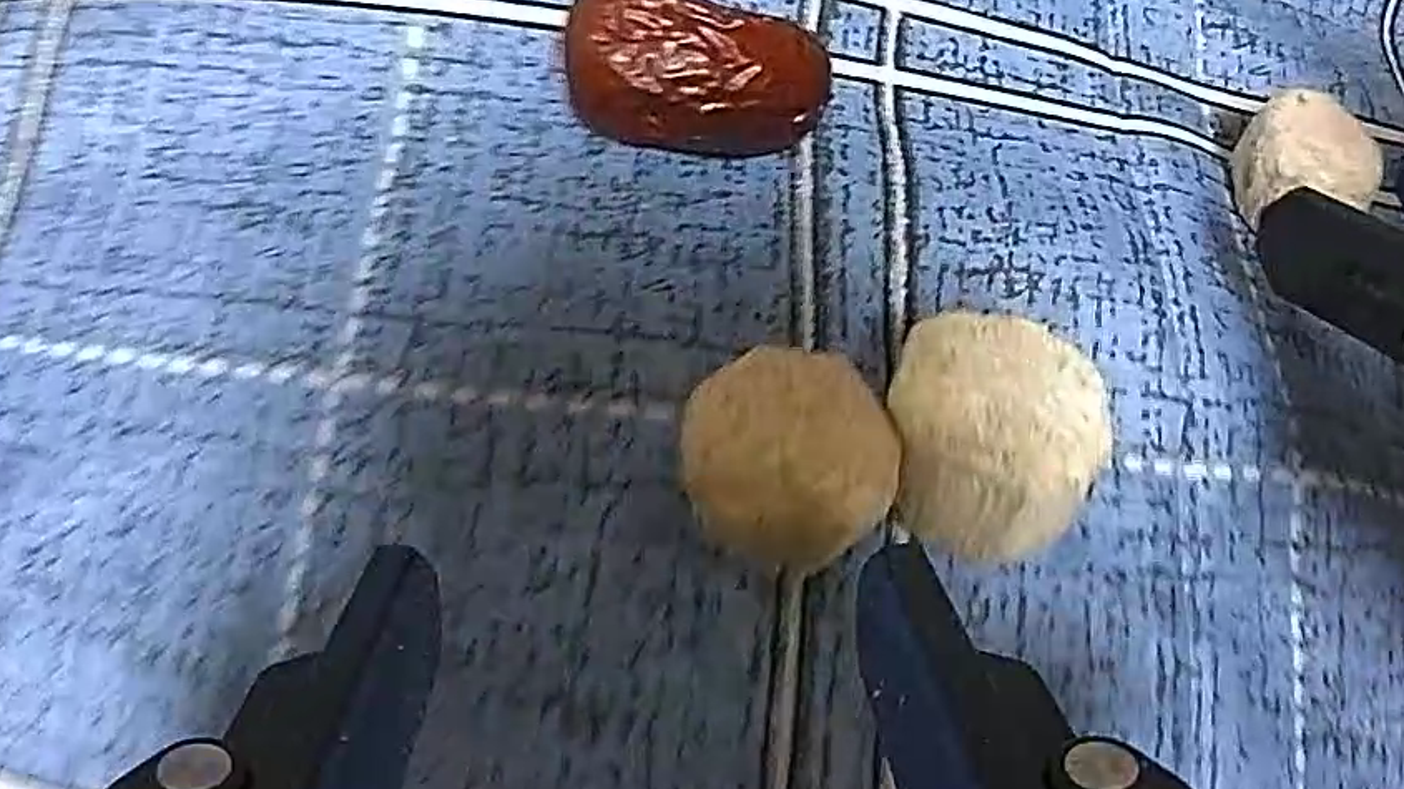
- Any idea how wide the red date is? Measure in cm.
- ~2.5cm.
- What's the distance from my viewpoint to the red date? Measure in cm.
- ~15.5cm.
- The red date, length end to end? Measure in cm.
- ~4.2cm.
